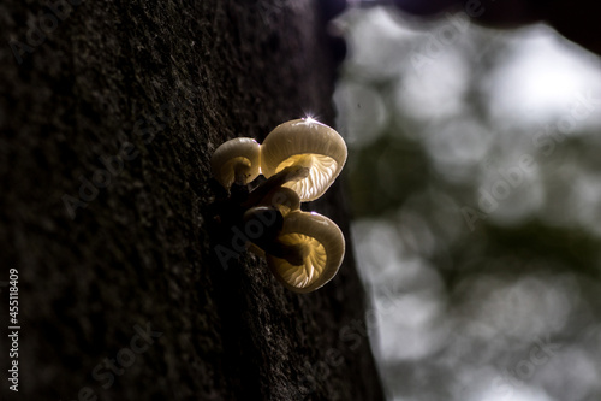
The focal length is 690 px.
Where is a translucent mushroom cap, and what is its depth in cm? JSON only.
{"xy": [304, 154], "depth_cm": 27.1}
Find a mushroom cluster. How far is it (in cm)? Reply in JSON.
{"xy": [283, 198], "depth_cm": 26.1}
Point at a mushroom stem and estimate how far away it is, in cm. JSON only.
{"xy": [275, 183], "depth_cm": 26.3}
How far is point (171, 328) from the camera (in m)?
0.219
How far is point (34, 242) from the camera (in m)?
0.186
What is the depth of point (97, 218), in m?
0.207
